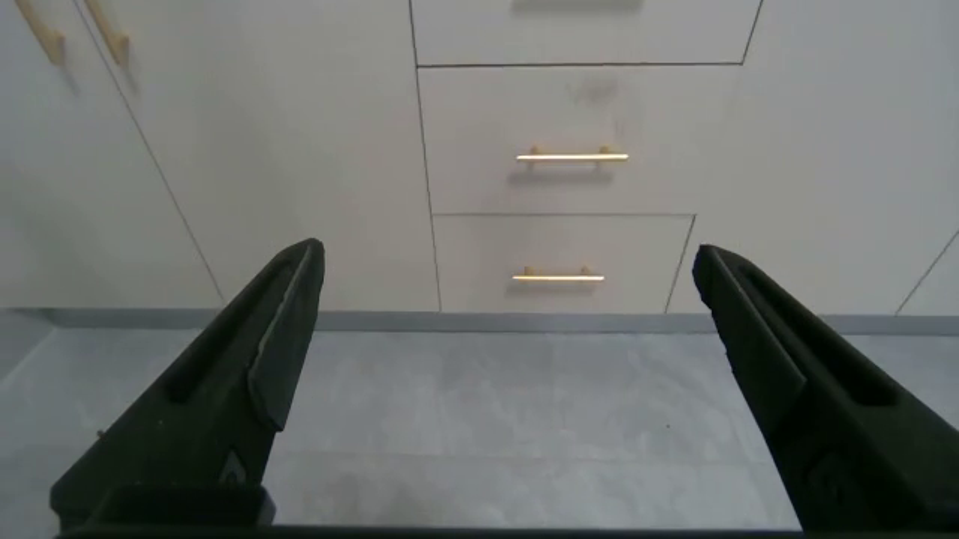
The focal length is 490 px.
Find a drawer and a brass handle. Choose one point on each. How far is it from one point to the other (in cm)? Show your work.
Drawer: pixel (627, 247), depth ≈ 76.4 cm
Brass handle: pixel (48, 36), depth ≈ 59.8 cm
Offset in the image plane ≈ 79.9 cm
Depth offset = 76.4 − 59.8 = 16.6 cm
Total distance = √(offset in the image plane² + depth offset²) = √(79.9² + 16.6²) = 81.6 cm
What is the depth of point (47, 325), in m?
0.990
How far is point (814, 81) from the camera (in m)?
0.602
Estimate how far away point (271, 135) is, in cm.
67.4
